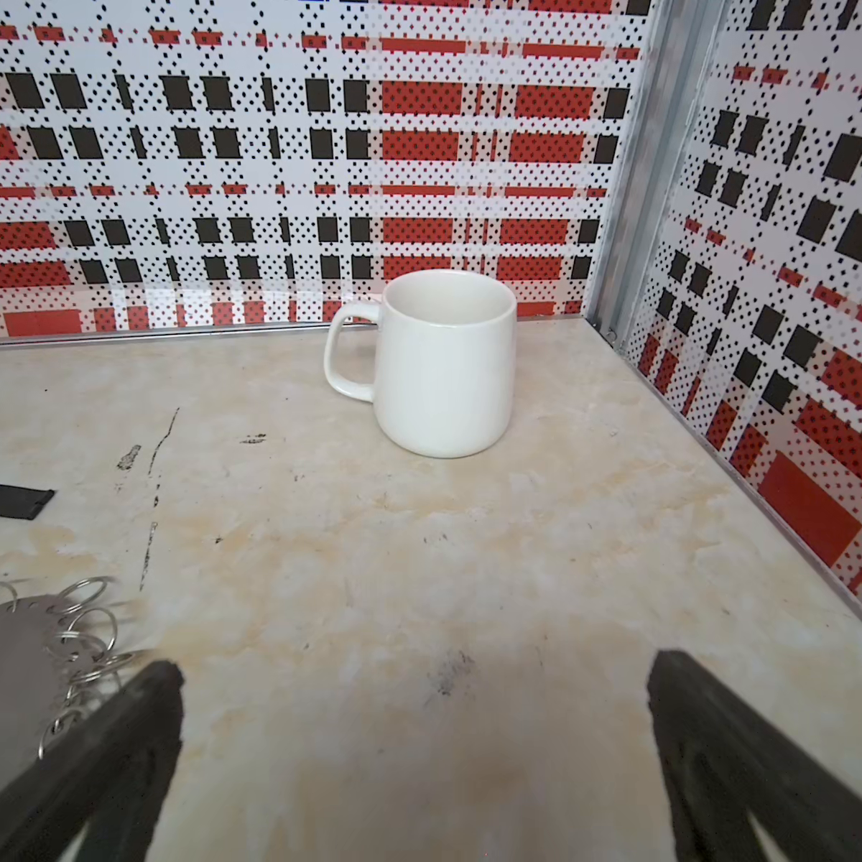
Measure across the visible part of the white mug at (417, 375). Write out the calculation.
Real span ≈ 11.0 cm
Opposite edges: (413, 451), (424, 270)
Span in the image = √((424 − 413)² + (451 − 270)²) = 181 px
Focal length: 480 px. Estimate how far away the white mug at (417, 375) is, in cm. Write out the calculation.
Distance = focal length × real span ÷ span in the image = 480 × 11.0 ÷ 181 = 29.2 cm
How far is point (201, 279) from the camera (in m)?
0.470
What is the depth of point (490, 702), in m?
0.198
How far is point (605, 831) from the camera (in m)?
0.166
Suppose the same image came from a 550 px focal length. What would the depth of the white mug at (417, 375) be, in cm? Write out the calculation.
Distance = focal length × real span ÷ span in the image = 550 × 11.0 ÷ 181 = 33.4 cm
